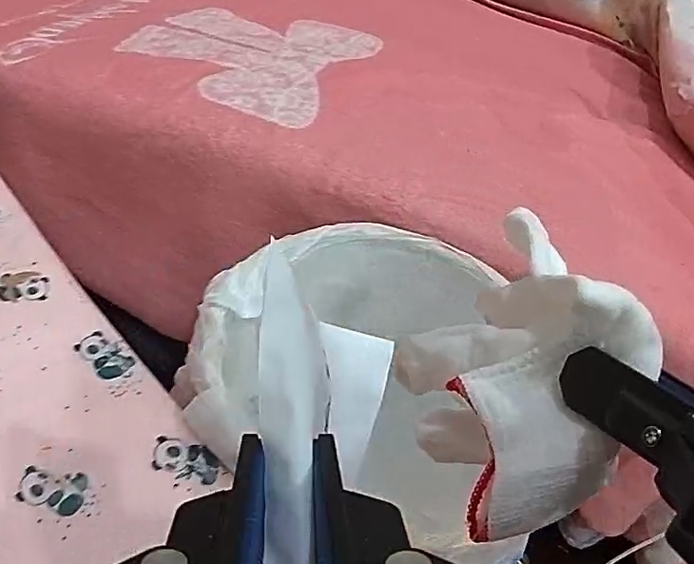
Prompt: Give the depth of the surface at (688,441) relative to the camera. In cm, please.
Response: about 11.0 centimeters

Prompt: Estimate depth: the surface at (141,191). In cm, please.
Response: about 47.3 centimeters

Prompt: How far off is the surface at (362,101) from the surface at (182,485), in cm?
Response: about 38.0 centimeters

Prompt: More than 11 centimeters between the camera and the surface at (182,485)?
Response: yes

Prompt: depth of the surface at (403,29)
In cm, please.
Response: about 69.0 centimeters

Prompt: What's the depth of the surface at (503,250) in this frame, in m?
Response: about 0.424 meters

